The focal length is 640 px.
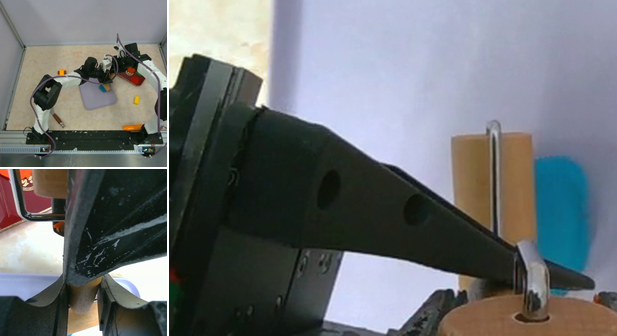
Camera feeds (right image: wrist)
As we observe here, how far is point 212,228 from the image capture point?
0.382ft

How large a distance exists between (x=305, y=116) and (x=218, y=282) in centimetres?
25.5

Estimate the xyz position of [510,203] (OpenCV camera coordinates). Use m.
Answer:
(0.036, 0.011, 0.193)

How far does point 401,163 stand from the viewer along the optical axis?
338 mm

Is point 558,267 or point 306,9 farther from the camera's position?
point 306,9

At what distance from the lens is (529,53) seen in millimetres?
291

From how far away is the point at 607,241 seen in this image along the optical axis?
10.99 inches

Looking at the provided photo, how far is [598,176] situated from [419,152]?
3.74 inches

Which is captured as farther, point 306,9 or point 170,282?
point 306,9

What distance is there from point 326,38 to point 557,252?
168mm

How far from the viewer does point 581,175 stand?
0.927 ft

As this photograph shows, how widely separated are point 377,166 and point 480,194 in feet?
0.220

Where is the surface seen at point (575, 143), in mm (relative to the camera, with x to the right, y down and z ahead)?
(83, -12, 283)

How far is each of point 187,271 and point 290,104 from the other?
26.4 cm

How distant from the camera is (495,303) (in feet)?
0.342

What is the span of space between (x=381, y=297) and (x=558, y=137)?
138 mm

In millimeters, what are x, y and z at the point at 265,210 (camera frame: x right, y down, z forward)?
(-21, 8, 117)

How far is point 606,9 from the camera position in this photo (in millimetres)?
268

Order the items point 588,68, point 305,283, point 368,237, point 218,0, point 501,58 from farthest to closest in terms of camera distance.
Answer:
point 218,0 > point 501,58 > point 588,68 > point 305,283 > point 368,237

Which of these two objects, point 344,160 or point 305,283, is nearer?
point 344,160

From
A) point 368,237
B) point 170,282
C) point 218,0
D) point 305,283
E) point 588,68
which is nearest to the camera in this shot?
point 170,282

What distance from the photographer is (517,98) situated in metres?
0.297

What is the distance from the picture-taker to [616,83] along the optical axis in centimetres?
26.9
